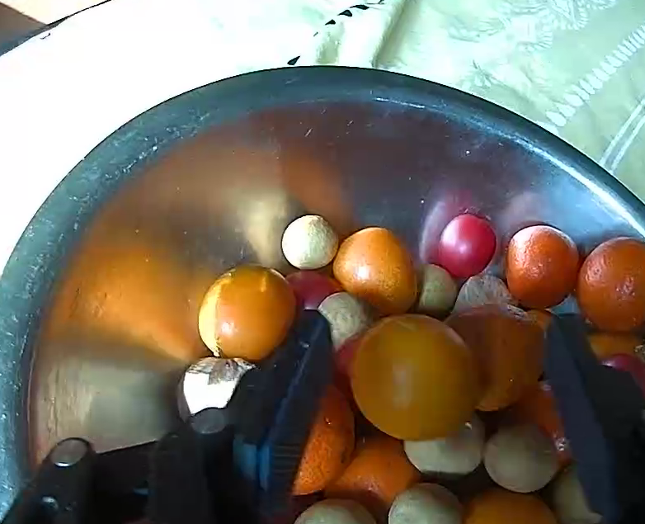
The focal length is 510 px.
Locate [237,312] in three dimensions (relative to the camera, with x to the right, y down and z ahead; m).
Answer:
(-0.030, 0.017, 0.173)

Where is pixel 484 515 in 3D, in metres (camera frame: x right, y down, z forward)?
(0.043, 0.076, 0.132)

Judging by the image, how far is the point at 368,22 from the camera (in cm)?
32.4

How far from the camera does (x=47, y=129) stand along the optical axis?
262mm

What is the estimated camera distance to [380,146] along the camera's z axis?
21.2 centimetres

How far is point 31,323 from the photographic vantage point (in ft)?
0.360

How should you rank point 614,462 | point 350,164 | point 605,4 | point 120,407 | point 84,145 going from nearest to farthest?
point 614,462
point 120,407
point 350,164
point 84,145
point 605,4

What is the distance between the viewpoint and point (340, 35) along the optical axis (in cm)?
31.4

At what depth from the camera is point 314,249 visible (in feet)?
0.688

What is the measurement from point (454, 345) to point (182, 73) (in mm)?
247

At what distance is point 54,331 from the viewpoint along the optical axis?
118mm

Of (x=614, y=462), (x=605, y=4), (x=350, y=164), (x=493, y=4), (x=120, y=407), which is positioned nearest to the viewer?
(x=614, y=462)

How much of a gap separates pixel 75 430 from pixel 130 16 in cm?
30.6

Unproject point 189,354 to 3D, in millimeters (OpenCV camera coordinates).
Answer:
(-50, 34, 181)

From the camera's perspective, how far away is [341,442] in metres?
0.146

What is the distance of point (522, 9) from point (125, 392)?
465 millimetres

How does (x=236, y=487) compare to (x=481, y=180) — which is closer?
(x=236, y=487)

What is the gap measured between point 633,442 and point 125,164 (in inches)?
5.69

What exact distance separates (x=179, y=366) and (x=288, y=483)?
105mm

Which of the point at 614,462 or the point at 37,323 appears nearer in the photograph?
the point at 614,462

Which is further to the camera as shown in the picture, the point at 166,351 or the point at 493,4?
the point at 493,4

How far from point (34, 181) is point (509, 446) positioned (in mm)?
255

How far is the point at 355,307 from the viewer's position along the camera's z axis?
183mm
